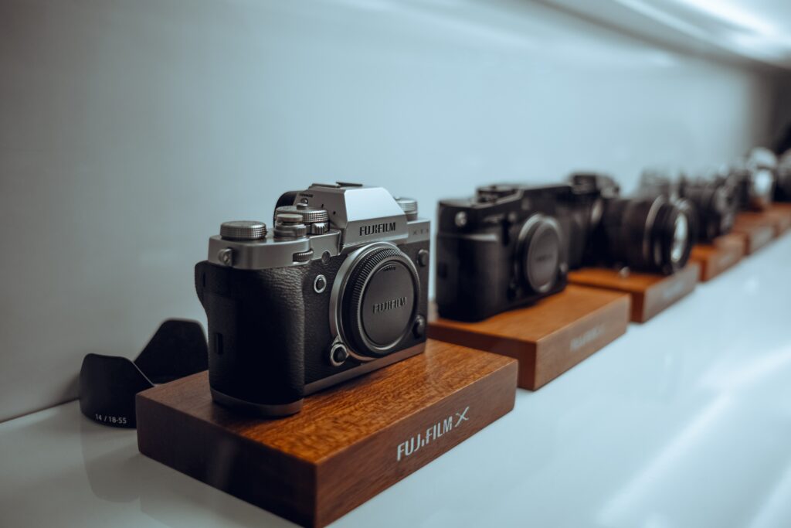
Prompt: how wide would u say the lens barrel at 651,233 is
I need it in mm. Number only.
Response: 74

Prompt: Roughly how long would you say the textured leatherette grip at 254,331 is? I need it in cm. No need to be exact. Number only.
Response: 7

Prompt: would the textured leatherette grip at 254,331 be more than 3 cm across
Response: Yes.

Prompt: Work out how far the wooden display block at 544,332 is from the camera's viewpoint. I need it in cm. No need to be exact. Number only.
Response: 67

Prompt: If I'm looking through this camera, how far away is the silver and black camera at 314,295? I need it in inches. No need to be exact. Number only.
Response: 21

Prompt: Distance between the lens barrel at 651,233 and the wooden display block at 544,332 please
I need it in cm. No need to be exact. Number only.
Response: 24

